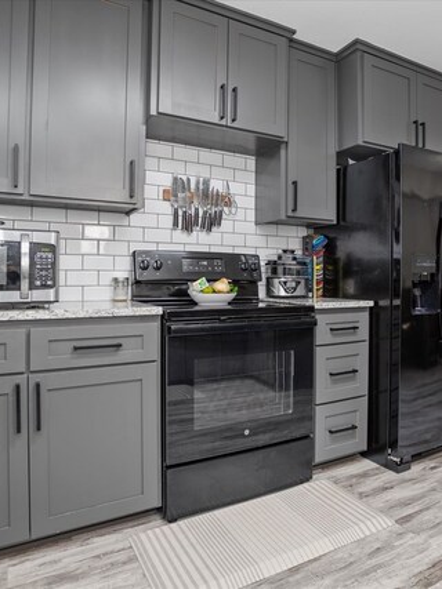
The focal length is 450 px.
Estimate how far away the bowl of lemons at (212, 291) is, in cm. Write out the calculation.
Edge pixels: (188, 292), (237, 291)
Actual size parallel to the image plane ≈ 26.2 cm
Size in the image = √((237 - 188)² + (292 - 291)²) = 49 px
Depth = focal length · actual size / size in the image = 450 · 26.2 / 49 = 240.6 cm
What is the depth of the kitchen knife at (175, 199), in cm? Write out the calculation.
Edge pixels: (175, 175), (175, 229)
Actual size parallel to the image plane ≈ 33.0 cm
Size in the image = 229 - 175 = 54 px
Depth = focal length · actual size / size in the image = 450 · 33.0 / 54 = 275.0 cm
